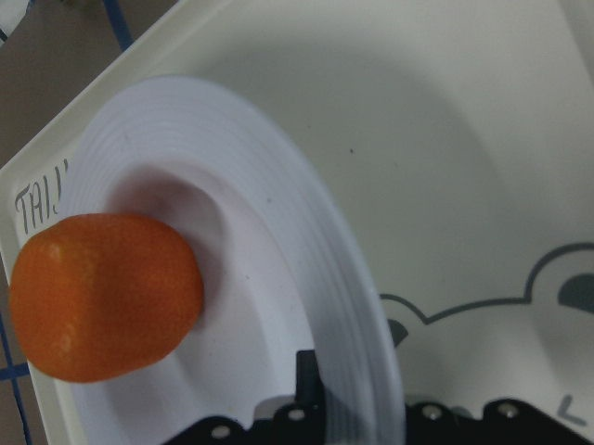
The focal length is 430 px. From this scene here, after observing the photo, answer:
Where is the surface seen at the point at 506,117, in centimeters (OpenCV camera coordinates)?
(6.6, -3.3, 13.8)

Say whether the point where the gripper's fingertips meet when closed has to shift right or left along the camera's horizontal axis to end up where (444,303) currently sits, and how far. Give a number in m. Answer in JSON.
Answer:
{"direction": "right", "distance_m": 0.040}

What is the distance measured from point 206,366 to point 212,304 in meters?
0.032

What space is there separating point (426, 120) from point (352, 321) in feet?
0.262

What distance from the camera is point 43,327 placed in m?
0.156

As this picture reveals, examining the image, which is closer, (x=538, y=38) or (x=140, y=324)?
(x=538, y=38)

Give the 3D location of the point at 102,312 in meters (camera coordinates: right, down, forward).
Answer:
(-0.072, 0.034, 0.155)

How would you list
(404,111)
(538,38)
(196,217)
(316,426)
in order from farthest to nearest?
(196,217)
(404,111)
(538,38)
(316,426)

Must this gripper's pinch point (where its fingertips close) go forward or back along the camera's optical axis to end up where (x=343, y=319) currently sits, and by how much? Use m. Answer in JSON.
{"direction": "back", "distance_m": 0.047}

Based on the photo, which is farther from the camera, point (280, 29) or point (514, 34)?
point (280, 29)

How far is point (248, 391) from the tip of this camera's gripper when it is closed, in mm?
48

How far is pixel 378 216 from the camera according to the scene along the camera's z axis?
16.5 cm

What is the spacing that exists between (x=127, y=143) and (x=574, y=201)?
15.7cm

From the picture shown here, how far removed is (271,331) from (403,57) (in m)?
0.116

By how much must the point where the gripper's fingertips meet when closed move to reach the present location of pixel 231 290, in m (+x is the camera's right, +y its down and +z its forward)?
(-0.041, -0.030, 0.023)

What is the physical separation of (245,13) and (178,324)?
0.140 m

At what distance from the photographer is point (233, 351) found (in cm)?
18.9

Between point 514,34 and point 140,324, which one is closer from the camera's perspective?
point 514,34

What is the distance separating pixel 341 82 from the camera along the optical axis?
0.553 feet

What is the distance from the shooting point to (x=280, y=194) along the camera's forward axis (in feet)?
0.400

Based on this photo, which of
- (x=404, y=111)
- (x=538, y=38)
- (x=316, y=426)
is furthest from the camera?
(x=404, y=111)

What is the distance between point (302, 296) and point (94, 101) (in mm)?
197

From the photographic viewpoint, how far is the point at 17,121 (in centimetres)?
31.0

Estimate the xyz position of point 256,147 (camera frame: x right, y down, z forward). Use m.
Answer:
(-0.013, -0.021, 0.125)

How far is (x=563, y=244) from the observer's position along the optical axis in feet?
0.436

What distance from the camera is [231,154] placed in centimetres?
13.1

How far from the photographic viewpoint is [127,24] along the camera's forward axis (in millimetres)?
236
